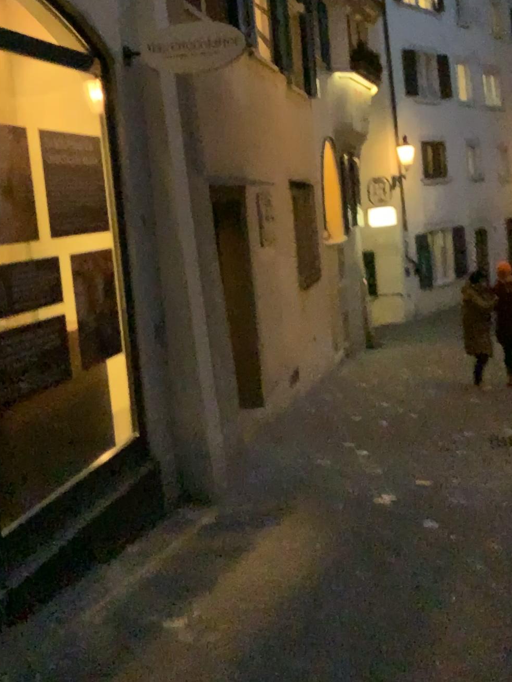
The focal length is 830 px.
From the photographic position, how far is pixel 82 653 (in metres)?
3.11

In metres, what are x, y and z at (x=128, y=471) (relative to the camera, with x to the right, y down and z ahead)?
(-0.70, 0.71, 4.62)

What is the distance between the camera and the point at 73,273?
4.09 metres

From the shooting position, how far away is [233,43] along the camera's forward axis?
15.2ft

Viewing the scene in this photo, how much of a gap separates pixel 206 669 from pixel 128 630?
0.46 meters

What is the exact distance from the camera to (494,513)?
4772 mm

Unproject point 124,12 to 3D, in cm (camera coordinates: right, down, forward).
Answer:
(-78, -194, 475)

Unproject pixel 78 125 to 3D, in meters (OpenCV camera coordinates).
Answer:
(-0.98, -1.19, 4.49)

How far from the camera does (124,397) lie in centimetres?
461

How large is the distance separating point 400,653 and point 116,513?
1.85m

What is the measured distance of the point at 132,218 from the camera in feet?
15.4

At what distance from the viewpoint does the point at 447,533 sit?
4.46 m

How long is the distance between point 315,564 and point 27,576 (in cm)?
132

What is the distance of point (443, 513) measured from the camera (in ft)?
15.7

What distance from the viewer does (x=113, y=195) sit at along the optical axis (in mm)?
4488

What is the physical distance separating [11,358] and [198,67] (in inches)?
79.9
